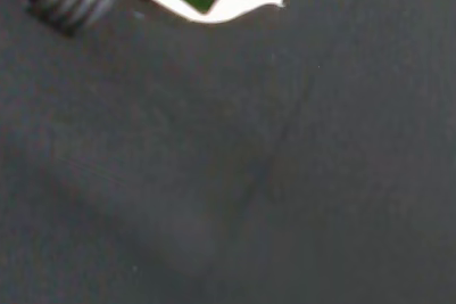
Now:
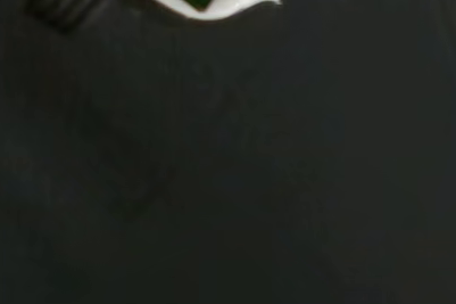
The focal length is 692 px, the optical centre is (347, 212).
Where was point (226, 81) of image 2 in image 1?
[302, 66]
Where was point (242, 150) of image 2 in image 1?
[334, 134]
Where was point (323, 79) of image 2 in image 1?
[404, 45]
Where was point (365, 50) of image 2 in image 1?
[444, 7]
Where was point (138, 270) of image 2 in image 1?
[253, 271]
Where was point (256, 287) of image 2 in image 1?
[380, 271]
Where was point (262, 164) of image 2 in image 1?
[358, 144]
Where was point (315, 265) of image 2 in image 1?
[439, 240]
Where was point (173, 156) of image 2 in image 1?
[264, 151]
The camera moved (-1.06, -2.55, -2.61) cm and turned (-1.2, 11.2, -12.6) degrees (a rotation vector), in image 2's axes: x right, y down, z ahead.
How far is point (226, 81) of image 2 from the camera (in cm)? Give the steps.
In image 1: (302, 66)
Lens distortion: small
Corrected for the turn = (302, 66) rotated by (1.2, -11.2, 12.6) degrees = (199, 25)
Parallax in y = 25 − 81 = -56 px
Pixels from centre = 25 − 212 = -187 px
Depth = (focal length × move down − pixels from centre × move ahead) / parallax = (692 × (-2.55) − (-187) × (-2.61)) / (-56) = (-1764.6 − 488.07) / (-56) = -2252.67 / (-56) = 40.2 cm
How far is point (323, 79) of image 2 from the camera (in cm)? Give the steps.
In image 1: (404, 45)
Lens distortion: small
Corrected for the turn = (404, 45) rotated by (1.2, -11.2, 12.6) degrees = (306, 32)
Parallax in y = 32 − 79 = -47 px
Pixels from centre = 32 − 212 = -180 px
Depth = (focal length × move down − pixels from centre × move ahead) / parallax = (692 × (-2.55) − (-180) × (-2.61)) / (-47) = (-1764.6 − 469.8) / (-47) = -2234.4 / (-47) = 47.5 cm
